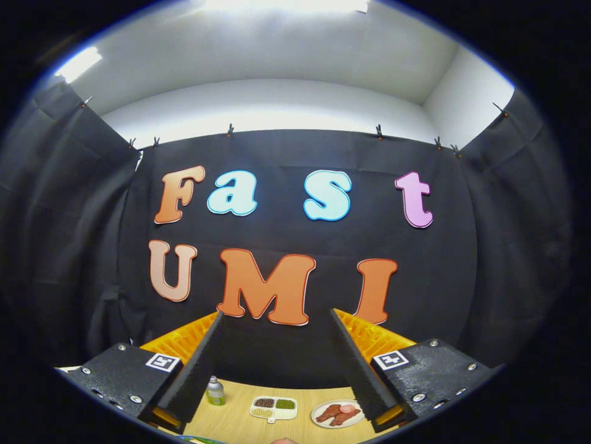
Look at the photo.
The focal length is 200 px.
Is distance camera to the surface at [128, 244] smaller than 60 cm? Return JSON.
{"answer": false}

I need to know which of the surface at [194, 225] and the surface at [430, 328] is farther from the camera. Return JSON.
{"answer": "surface at [194, 225]"}

Depth of the surface at [316, 231] from the viewer? (Unit: cm) Return JSON.
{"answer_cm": 74.9}

Where along the depth axis is the surface at [246, 345], counting from the camera? (Unit: cm) Return JSON.
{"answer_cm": 62.5}

i need the depth for the surface at [161, 300]
(Unit: cm) Return JSON.
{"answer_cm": 78.3}

Tell me how far it is between the surface at [430, 328] and the surface at [128, 244]. (Unit: cm) Return JSON.
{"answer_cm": 156.5}

